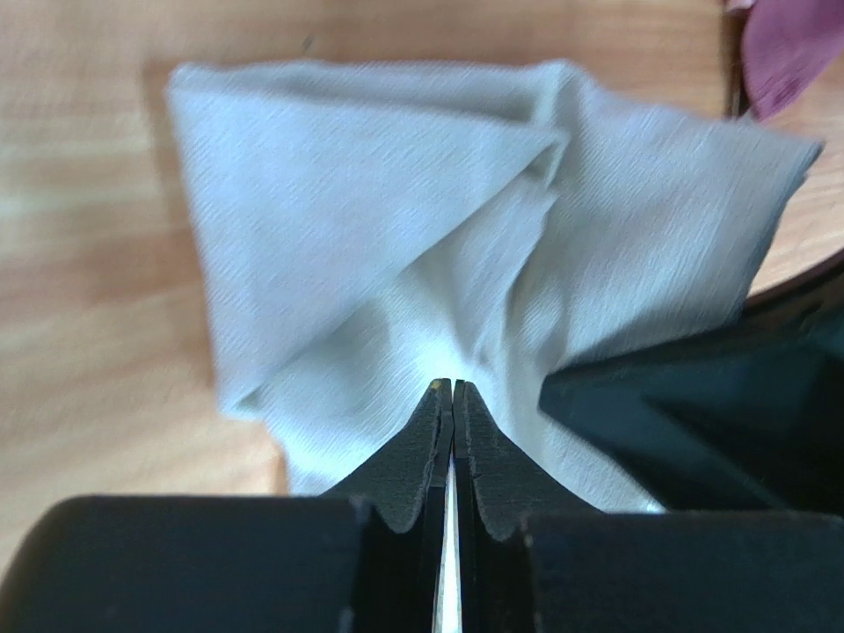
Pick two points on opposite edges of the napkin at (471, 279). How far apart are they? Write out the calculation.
Real span ≈ 12.8 cm
Endpoints: (203, 265), (746, 294)
Apparent span = √((746 − 203)² + (294 − 265)²) = 544 px
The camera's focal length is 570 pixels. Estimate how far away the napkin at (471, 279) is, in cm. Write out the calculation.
Depth = focal length × real span / apparent span = 570 × 12.8 / 544 = 13.4 cm
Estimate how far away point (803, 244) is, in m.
0.321
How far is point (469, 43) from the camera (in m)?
0.156
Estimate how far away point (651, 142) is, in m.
0.143
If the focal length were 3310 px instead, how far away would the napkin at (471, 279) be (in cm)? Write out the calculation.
Depth = focal length × real span / apparent span = 3310 × 12.8 / 544 = 77.9 cm
